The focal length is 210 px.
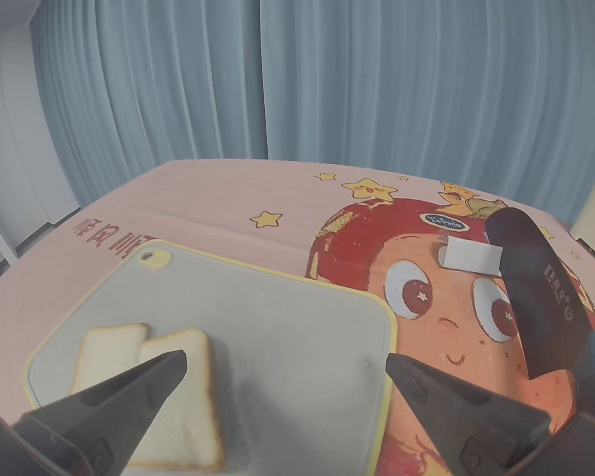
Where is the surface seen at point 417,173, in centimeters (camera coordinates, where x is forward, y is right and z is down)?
(77.8, 47.9, -26.2)

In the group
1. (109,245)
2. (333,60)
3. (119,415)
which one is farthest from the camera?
(333,60)

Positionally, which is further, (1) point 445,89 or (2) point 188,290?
(1) point 445,89

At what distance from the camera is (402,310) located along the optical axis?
0.455ft

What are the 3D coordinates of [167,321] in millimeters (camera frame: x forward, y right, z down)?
(130, -93, 59)

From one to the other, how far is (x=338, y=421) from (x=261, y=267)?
0.405 feet

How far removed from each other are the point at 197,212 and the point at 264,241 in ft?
0.389

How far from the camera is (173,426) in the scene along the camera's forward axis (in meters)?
0.076

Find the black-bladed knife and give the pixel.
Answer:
(541, 298)

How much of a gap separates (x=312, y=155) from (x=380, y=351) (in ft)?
2.877

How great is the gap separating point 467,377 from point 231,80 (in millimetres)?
1098

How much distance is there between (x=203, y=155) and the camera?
106.3cm

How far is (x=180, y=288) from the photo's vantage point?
15.5 centimetres

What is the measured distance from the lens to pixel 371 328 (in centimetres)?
12.5

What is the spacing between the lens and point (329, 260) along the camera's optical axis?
7.19 inches

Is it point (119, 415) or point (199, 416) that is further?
point (199, 416)

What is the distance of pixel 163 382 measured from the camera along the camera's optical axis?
67 millimetres

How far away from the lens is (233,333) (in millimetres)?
125
